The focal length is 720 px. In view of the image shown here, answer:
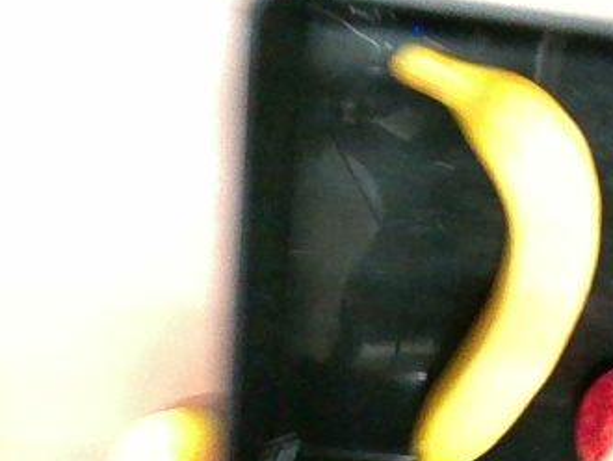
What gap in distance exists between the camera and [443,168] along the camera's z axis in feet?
1.015

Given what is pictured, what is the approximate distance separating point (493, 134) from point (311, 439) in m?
0.187

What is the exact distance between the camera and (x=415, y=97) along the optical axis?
0.301 metres

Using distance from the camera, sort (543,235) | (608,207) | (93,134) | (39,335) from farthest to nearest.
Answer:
(39,335) > (93,134) > (608,207) > (543,235)

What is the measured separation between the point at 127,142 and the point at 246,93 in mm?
135

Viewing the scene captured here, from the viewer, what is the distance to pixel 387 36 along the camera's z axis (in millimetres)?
294

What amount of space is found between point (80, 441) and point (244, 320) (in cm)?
18.3

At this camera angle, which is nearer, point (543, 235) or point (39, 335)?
point (543, 235)

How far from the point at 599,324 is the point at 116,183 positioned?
23.0cm

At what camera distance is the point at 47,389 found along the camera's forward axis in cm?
38.1

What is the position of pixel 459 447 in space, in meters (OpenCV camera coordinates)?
(0.070, 0.099, 0.323)

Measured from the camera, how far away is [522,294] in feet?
0.919

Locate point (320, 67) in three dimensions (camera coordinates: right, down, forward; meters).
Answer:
(0.006, -0.068, 0.304)

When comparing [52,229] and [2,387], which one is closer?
[52,229]

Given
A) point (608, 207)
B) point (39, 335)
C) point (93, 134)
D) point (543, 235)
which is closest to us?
point (543, 235)

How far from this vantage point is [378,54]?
298 millimetres

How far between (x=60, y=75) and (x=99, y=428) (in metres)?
0.177

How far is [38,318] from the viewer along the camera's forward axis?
368 mm

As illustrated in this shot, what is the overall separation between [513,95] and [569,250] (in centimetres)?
6.3

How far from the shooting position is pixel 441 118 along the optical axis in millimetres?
302

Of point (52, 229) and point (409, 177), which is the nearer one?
point (409, 177)

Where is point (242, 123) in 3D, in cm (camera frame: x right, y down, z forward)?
(-1.8, -3.1, 21.5)

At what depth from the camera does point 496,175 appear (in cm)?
27.3
